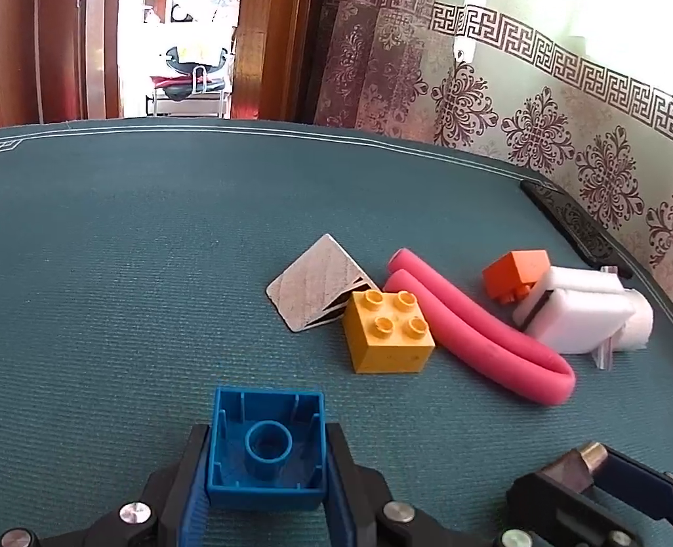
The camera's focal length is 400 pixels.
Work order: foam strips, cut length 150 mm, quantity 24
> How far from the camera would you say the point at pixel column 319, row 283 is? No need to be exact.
It's roughly 7 inches from the lens.
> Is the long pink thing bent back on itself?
Yes, it is bent into a narrow U shape.
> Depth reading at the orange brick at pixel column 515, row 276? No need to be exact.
8 inches or so.
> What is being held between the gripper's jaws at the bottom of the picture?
A blue toy building brick
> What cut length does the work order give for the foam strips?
150 mm
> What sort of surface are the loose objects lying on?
They are lying on a dark teal, finely ribbed surface with pale stitched lines near its edge.
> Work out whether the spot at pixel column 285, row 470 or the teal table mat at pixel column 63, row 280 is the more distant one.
The teal table mat at pixel column 63, row 280 is deeper.
